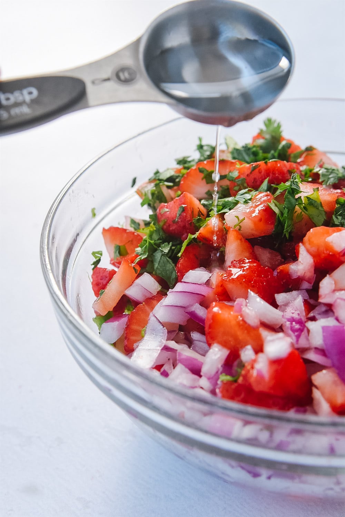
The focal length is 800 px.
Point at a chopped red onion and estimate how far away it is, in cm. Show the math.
Location: (150, 343)
Edge pixels: (141, 366), (159, 320)
Size in pixels = sqrt((159 - 141)^2 + (366 - 320)^2) = 49 px
Actual size: about 1.7 cm
Depth = focal length * actual size / size in pixels = 800 * 1.7 / 49 = 27.8 cm
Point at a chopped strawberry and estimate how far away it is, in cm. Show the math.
Location: (253, 396)
Edge pixels: (219, 388), (293, 407)
Size in pixels = sqrt((293 - 219)^2 + (407 - 388)^2) = 76 px
Actual size: about 2.3 cm
Depth = focal length * actual size / size in pixels = 800 * 2.3 / 76 = 24.2 cm
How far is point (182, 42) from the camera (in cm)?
28.5
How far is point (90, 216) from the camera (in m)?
0.343
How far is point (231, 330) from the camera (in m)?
0.253
